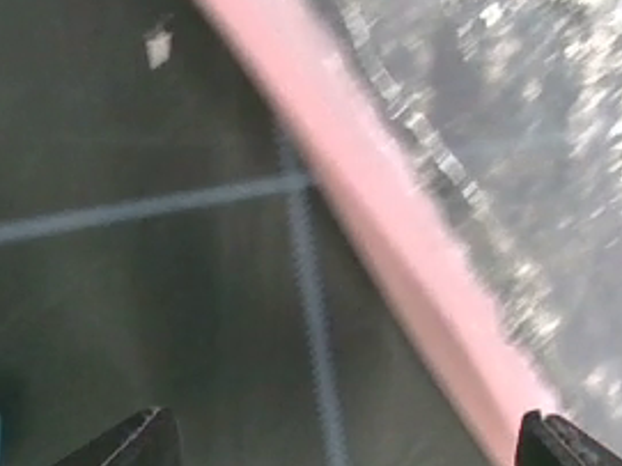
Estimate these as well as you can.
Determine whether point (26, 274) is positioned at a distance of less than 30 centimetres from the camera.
Yes.
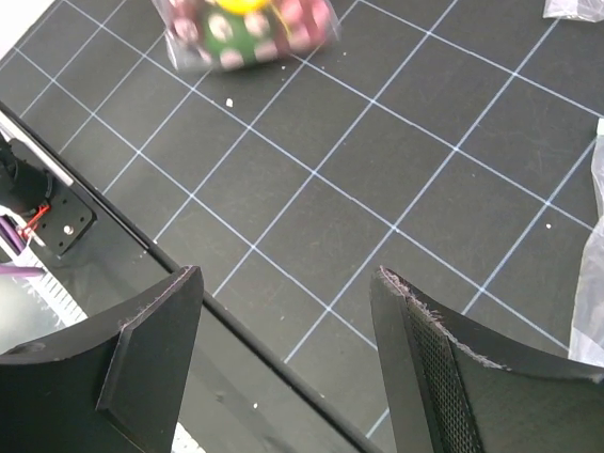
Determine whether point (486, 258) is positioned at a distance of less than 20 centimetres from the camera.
No.
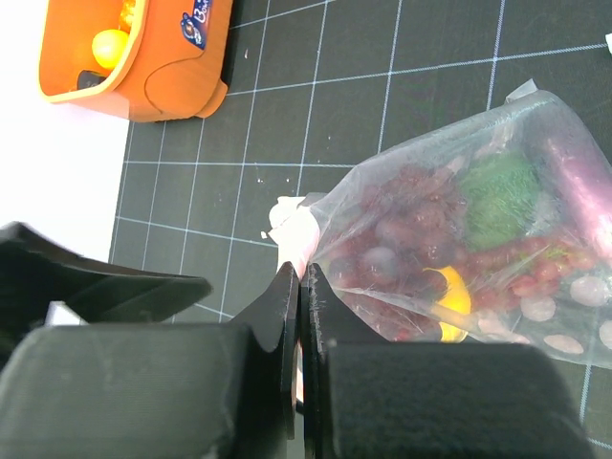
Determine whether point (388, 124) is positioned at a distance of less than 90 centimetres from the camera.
Yes.
